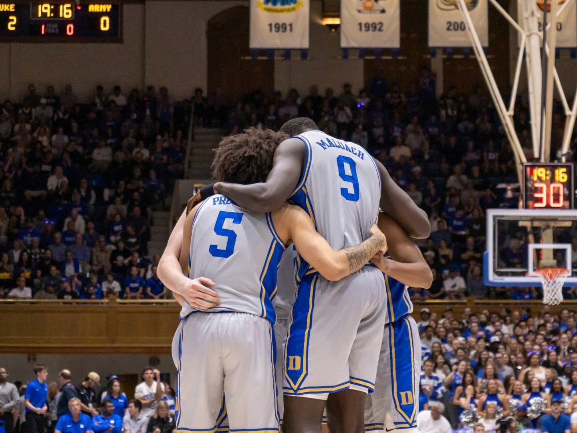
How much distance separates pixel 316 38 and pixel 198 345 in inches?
839

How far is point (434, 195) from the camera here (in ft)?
65.8

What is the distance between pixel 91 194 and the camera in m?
20.6

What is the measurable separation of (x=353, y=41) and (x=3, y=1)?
605 centimetres

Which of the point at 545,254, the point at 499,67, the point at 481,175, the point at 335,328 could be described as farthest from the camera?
the point at 499,67

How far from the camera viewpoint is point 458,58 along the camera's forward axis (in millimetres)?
25141

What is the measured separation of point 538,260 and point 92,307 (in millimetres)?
9242

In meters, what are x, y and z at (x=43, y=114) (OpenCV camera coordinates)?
(-6.00, -2.49, 22.83)

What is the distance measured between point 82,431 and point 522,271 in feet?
20.5

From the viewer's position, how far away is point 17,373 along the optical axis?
18656 millimetres

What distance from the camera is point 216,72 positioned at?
83.3 ft

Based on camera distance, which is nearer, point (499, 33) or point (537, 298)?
point (537, 298)

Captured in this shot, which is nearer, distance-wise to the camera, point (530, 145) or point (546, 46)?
point (546, 46)

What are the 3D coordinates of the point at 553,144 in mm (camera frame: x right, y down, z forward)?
(6422, -1730, 22516)

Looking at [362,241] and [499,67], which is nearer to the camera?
[362,241]

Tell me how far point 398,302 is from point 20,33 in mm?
11852

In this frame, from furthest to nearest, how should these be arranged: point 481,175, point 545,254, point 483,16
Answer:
point 481,175 > point 483,16 > point 545,254

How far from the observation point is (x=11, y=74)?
2444cm

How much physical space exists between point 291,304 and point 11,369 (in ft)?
49.0

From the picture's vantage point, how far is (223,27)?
2541 centimetres

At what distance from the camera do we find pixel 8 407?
1347 centimetres

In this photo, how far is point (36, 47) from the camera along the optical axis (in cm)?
2480

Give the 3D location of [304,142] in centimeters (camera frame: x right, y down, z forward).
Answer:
(8, -36, 460)
